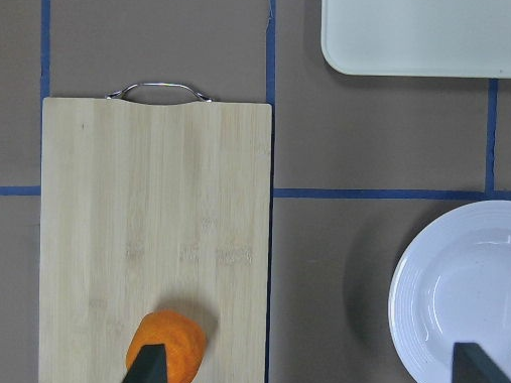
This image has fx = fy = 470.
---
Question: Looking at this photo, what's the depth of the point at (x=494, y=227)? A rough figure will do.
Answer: 48 centimetres

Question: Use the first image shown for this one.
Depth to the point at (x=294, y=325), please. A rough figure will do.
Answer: 51 centimetres

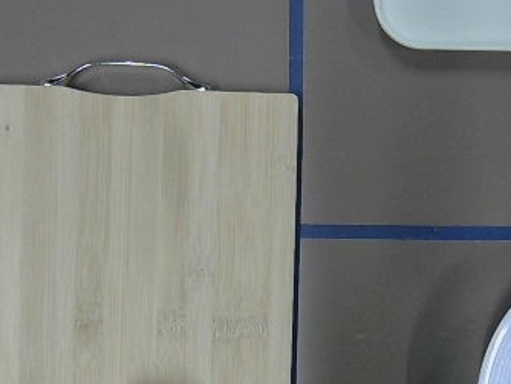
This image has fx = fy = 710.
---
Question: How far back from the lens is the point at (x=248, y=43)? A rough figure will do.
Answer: 50 centimetres

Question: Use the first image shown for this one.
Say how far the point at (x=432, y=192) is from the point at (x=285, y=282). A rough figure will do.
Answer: 19 centimetres

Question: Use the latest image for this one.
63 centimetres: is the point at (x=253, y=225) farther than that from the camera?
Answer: No

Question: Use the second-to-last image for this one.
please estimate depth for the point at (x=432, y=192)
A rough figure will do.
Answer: 50 centimetres

